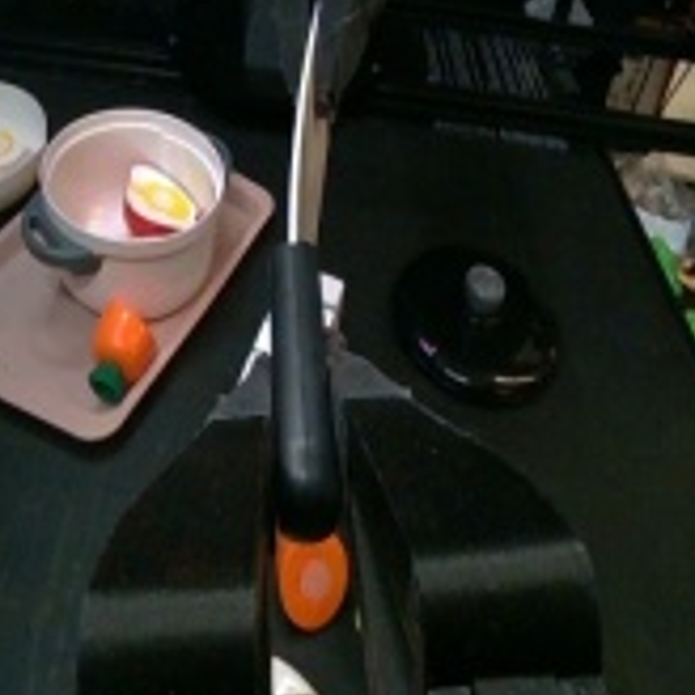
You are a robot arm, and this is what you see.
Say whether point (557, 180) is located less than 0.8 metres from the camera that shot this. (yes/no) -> yes
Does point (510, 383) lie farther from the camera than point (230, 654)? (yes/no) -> yes
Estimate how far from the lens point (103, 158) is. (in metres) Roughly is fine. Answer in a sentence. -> Point (103, 158) has a depth from the camera of 0.48 metres.
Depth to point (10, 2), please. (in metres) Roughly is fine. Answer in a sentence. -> The camera is separated from point (10, 2) by 0.68 metres.
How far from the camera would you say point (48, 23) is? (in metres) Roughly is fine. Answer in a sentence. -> Point (48, 23) is at a depth of 0.67 metres.
